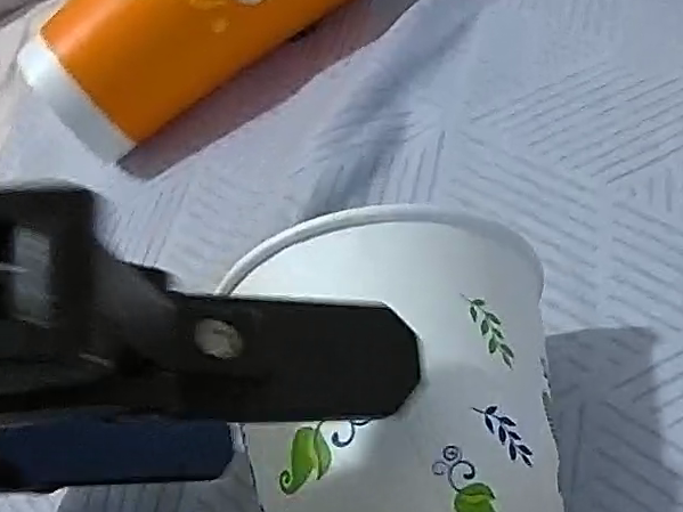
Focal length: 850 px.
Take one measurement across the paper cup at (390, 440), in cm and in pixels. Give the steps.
Actual span ≈ 5.1 cm
Opposite edges: (252, 464), (547, 414)
Span in pixels = sqrt((547 - 252)^2 + (464 - 414)^2) = 299 px
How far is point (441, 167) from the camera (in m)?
0.26
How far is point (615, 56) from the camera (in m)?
0.26
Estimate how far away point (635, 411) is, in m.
0.20
